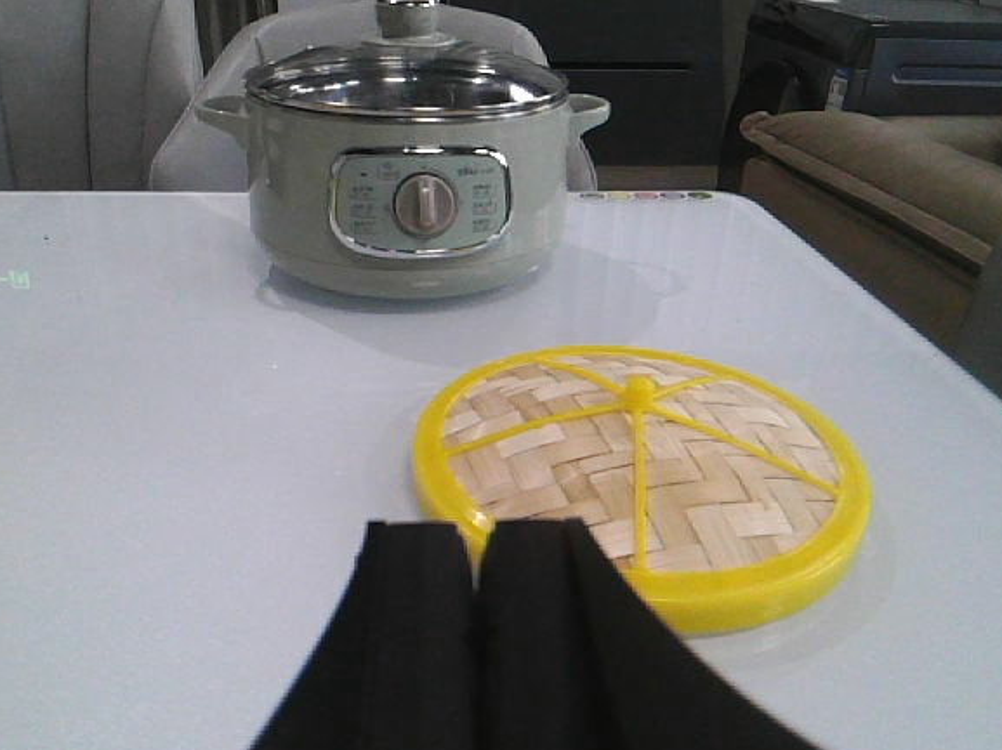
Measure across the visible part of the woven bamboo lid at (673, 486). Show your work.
Real span ≈ 21.2 cm
Opposite edges: (436, 397), (851, 553)
Span in the image = √((851 - 436)² + (553 - 397)²) = 443 px
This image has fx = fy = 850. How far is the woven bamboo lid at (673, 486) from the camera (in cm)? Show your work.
Depth = focal length · real span / span in the image = 850 · 21.2 / 443 = 40.7 cm
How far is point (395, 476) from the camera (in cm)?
43.1
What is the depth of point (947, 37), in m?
1.698
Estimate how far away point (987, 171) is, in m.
1.184
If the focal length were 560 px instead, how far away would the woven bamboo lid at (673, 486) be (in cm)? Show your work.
Depth = focal length · real span / span in the image = 560 · 21.2 / 443 = 26.8 cm
